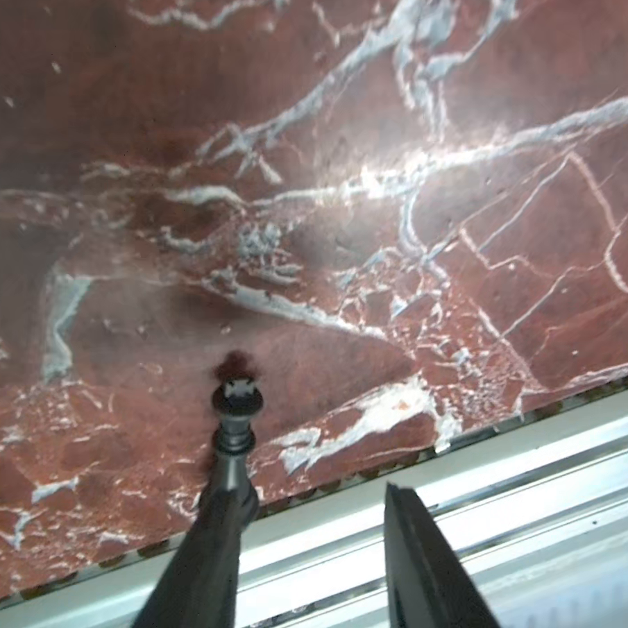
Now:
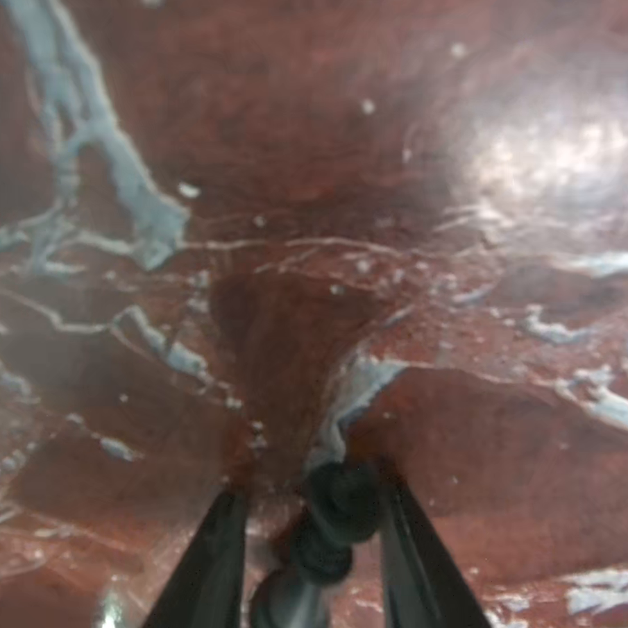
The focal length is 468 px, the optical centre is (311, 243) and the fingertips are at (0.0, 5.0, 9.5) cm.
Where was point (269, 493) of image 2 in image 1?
[22, 400]
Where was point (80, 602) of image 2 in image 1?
out of view
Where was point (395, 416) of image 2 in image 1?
[98, 320]
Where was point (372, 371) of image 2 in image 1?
[71, 286]
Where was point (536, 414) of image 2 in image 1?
[197, 307]
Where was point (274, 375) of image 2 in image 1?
out of view
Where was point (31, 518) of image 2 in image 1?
out of view
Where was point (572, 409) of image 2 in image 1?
[221, 300]
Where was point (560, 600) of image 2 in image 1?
[277, 462]
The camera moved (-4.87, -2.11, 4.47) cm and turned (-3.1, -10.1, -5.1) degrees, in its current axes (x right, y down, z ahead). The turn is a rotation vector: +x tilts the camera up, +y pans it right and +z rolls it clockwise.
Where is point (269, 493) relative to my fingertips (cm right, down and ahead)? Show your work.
Match in image 1: (22, 400)
Lens distortion: small
With the camera's turn undone = (22, 400) rotated by (3.1, 10.1, 5.1) degrees = (119, 340)
Shift in y = 340 - 493 = -153 px
Pixels from centre = 340 - 243 = 97 px
Depth = (focal length * move down - pixels from centre * move ahead) / shift = (468 * (-2.11) - 97 * 4.47) / (-153) = (-987.48 - 433.59) / (-153) = -1421.07 / (-153) = 9.3 cm
Right of the camera ~ -0.8 cm
Down from the camera ~ 4.7 cm
From the fingertips = (right, down, depth) - fingertips = (-0.8, 4.7, 9.3) - (0.0, 5.0, 9.5) = (-0.8, -0.3, -0.2) cm
If I closed now, would that point be between the fingertips? yes
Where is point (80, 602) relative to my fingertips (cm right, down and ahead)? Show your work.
Match in image 1: out of view, so can't triangulate
Depth ~ 11.4 cm
Right of the camera ~ -5.7 cm
Down from the camera ~ 8.2 cm
From the fingertips = (right, down, depth) - fingertips = (-5.7, 8.2, 11.4) - (0.0, 5.0, 9.5) = (-5.7, 3.2, 1.9) cm
If I closed now, would that point be between the fingertips? no
